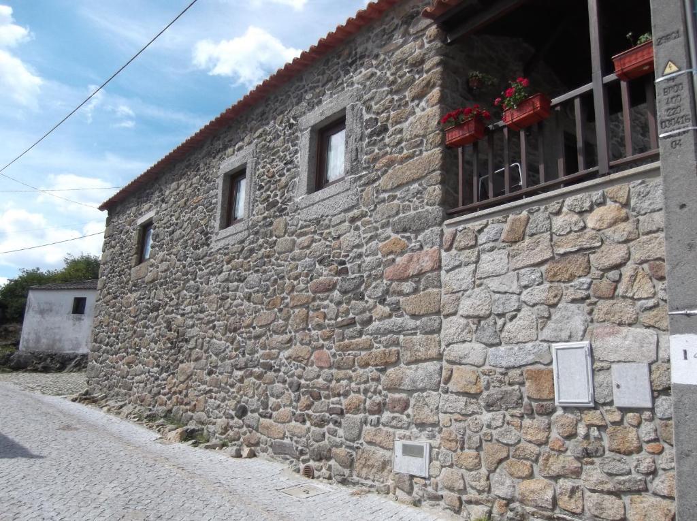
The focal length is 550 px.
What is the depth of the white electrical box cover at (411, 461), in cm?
438.3
